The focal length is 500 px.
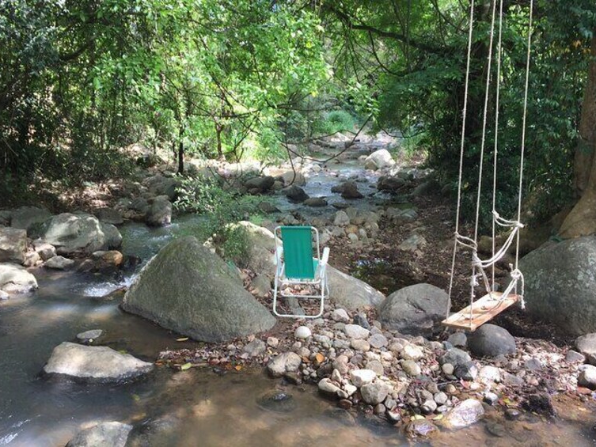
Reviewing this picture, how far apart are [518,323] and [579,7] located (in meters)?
3.63

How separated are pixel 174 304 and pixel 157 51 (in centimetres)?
324

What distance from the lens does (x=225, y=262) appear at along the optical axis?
20.0 ft

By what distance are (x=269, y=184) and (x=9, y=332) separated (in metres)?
8.85

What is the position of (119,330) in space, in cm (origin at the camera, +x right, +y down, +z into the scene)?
(-190, 114, 529)

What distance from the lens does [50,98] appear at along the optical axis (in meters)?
10.3

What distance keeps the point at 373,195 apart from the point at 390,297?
753cm

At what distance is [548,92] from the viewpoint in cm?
636

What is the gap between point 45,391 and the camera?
4.18 metres

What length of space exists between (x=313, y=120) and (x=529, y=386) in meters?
10.9

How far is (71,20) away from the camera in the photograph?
22.3 feet

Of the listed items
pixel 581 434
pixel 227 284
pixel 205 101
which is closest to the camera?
pixel 581 434

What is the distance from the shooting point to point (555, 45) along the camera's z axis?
6.25m

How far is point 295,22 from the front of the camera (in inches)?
241

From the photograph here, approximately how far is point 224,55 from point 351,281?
358cm

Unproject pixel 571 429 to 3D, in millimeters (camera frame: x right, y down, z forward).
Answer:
(2044, 1546, 3752)

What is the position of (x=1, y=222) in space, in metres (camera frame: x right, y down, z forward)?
(-4.95, -0.01, 8.28)

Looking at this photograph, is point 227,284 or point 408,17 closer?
point 227,284

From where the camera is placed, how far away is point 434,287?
5631 millimetres

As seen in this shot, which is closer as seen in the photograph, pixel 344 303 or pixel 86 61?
pixel 344 303

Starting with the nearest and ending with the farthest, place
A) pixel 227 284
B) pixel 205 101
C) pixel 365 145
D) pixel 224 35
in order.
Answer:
pixel 227 284 → pixel 224 35 → pixel 205 101 → pixel 365 145

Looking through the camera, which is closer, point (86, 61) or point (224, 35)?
point (224, 35)

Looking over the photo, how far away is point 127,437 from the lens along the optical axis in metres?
3.57
